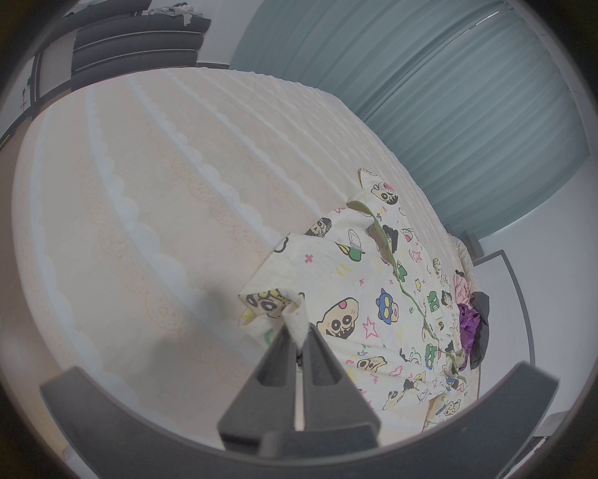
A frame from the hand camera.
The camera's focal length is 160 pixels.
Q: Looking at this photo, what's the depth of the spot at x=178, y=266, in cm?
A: 9.0 centimetres.
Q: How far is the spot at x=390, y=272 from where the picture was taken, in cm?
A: 20.8 centimetres.
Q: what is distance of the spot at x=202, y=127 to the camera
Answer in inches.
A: 6.0 inches.
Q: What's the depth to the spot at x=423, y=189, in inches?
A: 48.0 inches.
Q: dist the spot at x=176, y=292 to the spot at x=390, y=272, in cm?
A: 24.1 centimetres.
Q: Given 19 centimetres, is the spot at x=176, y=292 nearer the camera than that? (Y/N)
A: Y.
